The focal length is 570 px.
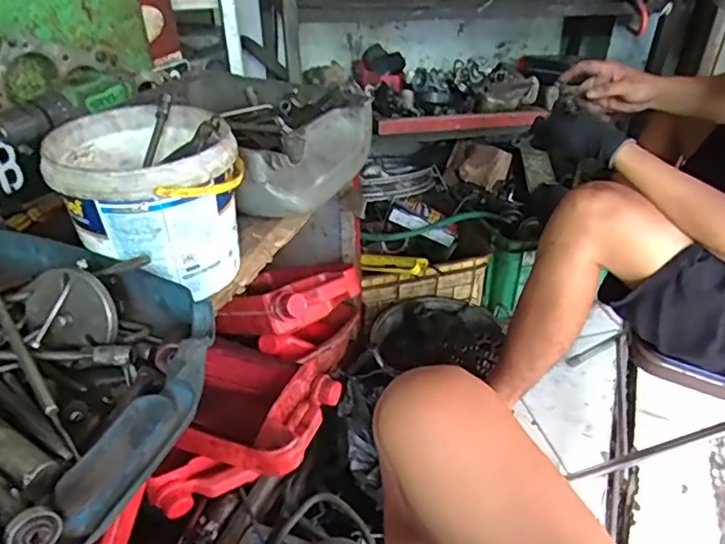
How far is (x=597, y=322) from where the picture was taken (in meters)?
1.659

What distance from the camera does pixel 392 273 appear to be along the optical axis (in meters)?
1.422

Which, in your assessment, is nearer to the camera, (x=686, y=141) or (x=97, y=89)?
(x=97, y=89)

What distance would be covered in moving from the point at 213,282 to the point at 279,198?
17.7 cm

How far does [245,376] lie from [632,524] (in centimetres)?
90.4

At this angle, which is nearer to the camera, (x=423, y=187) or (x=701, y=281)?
(x=701, y=281)

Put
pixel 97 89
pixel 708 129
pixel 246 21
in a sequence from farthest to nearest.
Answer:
pixel 246 21, pixel 708 129, pixel 97 89

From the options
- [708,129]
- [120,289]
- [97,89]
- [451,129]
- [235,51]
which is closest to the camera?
[120,289]

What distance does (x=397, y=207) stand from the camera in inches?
62.49

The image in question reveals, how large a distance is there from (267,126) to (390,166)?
88.0 cm

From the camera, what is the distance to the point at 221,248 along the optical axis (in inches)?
28.80

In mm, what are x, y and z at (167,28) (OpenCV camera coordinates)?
(-382, -481, 1164)

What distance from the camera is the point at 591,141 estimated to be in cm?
87.6

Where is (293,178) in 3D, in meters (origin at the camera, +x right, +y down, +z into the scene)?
(-0.100, -0.138, 0.853)

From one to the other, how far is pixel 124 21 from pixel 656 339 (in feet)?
3.409

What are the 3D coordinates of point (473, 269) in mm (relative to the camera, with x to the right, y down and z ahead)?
(298, -7, 1522)

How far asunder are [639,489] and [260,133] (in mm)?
1143

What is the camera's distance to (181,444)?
3.238 feet

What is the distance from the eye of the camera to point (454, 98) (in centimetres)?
164.9

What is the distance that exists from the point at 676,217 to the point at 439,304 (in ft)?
2.634

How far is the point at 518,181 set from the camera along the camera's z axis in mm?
2026

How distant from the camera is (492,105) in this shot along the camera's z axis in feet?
5.066

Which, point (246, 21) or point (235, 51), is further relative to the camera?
point (246, 21)
